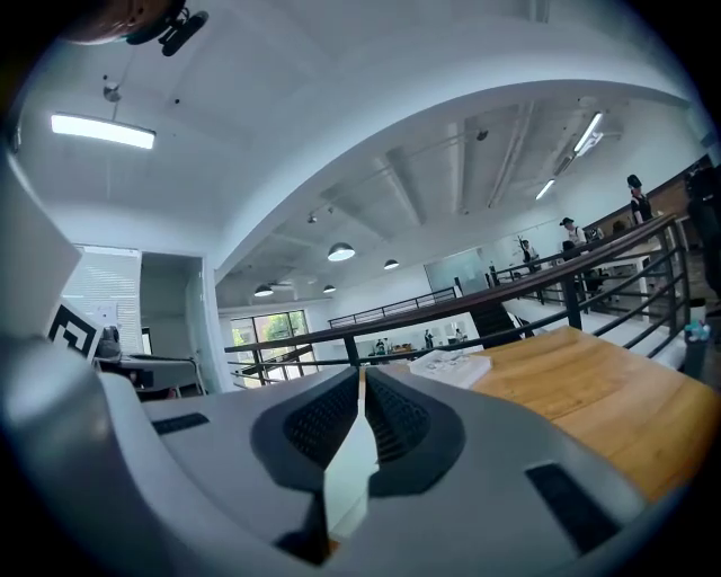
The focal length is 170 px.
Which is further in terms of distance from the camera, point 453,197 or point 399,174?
point 453,197

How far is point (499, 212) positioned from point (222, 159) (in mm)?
7826

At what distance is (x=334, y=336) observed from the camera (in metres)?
1.117

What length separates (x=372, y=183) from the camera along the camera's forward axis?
3485mm

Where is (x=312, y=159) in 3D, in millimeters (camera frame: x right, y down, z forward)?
(-401, -1025, 1185)

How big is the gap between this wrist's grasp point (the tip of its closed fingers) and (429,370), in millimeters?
567

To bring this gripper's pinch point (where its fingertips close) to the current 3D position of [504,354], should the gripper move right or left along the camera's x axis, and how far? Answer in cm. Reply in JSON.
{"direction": "right", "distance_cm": 54.0}

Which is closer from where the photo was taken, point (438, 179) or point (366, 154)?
point (366, 154)

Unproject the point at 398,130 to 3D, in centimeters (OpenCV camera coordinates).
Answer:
(25.3, -104.9, 90.7)

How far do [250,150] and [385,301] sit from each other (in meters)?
6.132

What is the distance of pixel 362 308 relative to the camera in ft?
23.164

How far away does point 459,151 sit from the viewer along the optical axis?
2676 millimetres

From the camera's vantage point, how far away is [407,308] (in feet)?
20.936

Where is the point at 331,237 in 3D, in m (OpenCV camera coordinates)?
(-0.915, -1.443, 5.104)

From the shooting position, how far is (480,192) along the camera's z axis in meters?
4.243

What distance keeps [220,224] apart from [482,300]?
10.833ft

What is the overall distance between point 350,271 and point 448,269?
12.930 feet

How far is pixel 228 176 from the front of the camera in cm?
201.8

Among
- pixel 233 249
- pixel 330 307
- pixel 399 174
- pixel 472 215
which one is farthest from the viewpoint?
pixel 330 307

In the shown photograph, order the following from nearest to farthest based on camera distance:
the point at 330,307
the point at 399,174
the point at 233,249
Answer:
1. the point at 233,249
2. the point at 399,174
3. the point at 330,307

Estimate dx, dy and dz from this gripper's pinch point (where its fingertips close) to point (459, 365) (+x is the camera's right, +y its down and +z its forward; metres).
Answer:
(0.340, 0.227, 0.389)

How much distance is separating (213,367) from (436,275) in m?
6.744

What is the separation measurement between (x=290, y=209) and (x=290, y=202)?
0.100 meters

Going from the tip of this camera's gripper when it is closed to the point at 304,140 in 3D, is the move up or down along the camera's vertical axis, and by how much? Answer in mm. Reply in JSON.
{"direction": "up", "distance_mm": 1398}

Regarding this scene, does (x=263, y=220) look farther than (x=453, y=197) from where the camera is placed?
No

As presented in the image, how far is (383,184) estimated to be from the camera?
3605mm

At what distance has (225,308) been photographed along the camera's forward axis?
412.7 cm
